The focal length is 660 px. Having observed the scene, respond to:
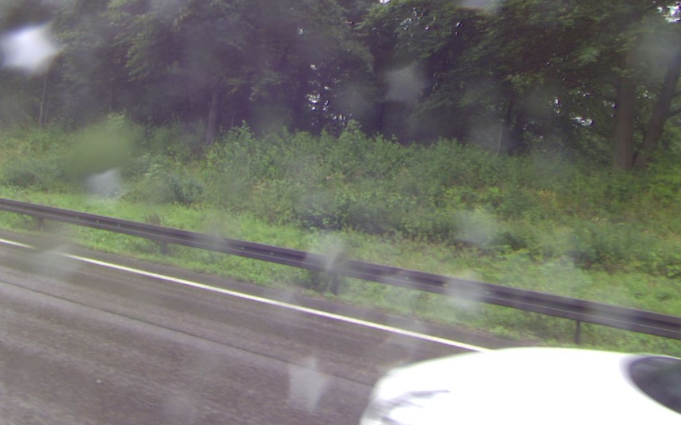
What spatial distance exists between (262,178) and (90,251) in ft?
22.0

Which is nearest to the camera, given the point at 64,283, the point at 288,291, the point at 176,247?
the point at 64,283

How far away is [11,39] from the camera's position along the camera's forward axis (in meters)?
27.6

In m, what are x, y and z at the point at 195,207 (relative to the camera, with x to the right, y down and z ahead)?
(-3.81, -0.13, 17.06)

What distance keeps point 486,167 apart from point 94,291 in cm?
1168

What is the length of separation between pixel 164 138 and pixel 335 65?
781cm

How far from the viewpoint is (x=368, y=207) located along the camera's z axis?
49.1 ft

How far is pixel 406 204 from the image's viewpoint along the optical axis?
15.7 meters

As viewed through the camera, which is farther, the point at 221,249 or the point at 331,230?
the point at 331,230

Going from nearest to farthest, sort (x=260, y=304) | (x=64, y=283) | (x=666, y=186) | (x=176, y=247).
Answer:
1. (x=64, y=283)
2. (x=260, y=304)
3. (x=176, y=247)
4. (x=666, y=186)

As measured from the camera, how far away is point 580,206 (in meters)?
15.5

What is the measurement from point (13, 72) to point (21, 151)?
23.9ft

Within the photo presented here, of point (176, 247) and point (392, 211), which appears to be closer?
point (176, 247)

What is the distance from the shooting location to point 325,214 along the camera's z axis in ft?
50.1

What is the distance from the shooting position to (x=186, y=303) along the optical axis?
8897 millimetres

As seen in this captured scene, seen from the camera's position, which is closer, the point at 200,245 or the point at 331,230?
the point at 200,245

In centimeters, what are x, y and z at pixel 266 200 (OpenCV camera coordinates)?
(-184, -27, 1612)

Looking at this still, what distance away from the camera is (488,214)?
14.9 meters

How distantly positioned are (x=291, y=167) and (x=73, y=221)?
6.79m

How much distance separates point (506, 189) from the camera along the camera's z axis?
16.5 meters

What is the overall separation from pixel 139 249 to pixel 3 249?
307cm

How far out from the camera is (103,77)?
24872mm

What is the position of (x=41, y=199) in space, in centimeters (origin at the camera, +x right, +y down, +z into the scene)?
(-843, -34, 1796)
